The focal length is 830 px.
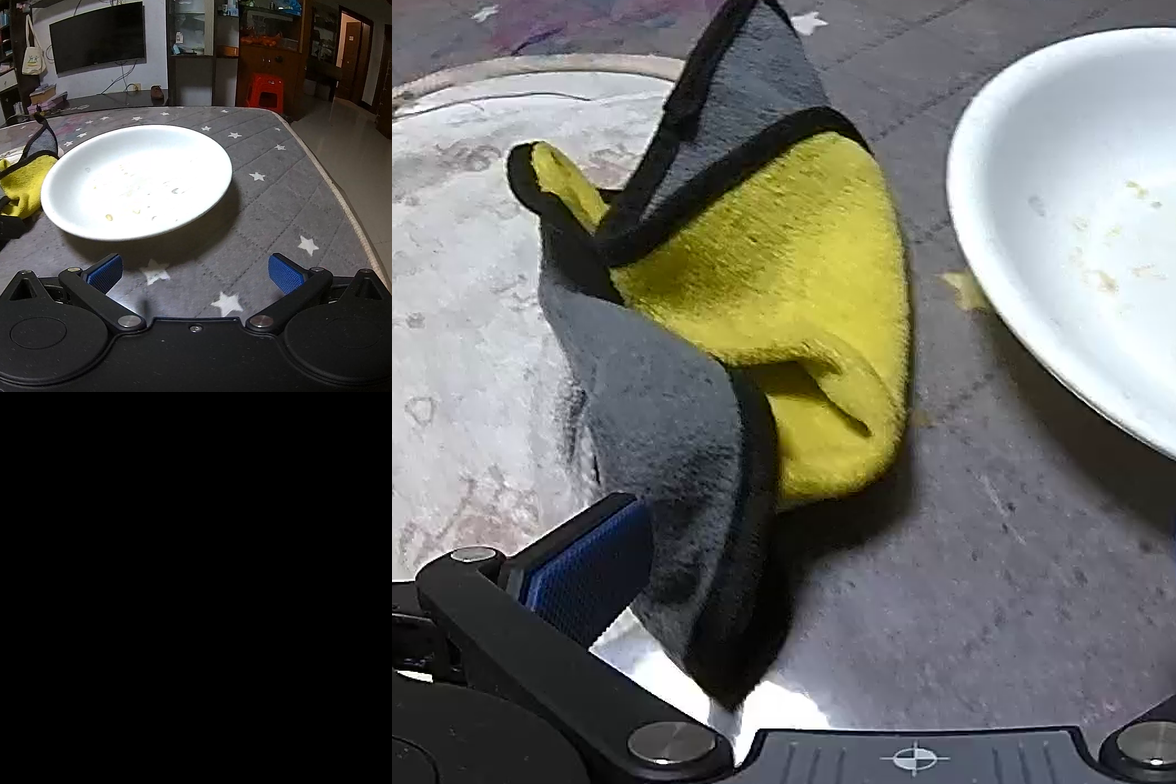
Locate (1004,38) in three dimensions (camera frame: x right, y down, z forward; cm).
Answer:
(10.4, -17.0, 36.6)

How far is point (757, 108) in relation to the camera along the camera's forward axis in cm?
25.9

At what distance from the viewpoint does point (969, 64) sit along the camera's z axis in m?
0.35

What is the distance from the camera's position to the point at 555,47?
39.1 cm

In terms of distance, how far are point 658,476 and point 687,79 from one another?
0.14 metres

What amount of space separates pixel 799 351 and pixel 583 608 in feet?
0.38

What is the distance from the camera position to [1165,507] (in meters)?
0.21

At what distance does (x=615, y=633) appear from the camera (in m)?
0.20

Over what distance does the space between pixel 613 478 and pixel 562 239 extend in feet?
0.31

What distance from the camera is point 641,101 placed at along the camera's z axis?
13.86 inches

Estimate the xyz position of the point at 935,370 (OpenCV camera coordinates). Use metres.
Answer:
(0.045, -0.006, 0.246)

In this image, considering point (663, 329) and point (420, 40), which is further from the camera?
point (420, 40)

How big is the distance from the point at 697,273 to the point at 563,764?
184 mm

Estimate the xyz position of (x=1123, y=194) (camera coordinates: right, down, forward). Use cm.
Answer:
(12.5, -7.3, 28.2)

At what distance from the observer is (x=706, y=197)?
234mm

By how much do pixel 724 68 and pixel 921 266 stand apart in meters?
0.09

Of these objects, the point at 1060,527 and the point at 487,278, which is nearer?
the point at 1060,527

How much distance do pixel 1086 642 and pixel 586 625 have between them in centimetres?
13.0

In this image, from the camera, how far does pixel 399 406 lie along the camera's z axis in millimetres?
258

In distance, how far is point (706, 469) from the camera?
7.17 inches

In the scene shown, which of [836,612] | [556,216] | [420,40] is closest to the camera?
[836,612]

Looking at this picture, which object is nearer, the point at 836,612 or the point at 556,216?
the point at 836,612

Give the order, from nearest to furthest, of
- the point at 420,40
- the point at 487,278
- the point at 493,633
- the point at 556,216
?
1. the point at 493,633
2. the point at 556,216
3. the point at 487,278
4. the point at 420,40
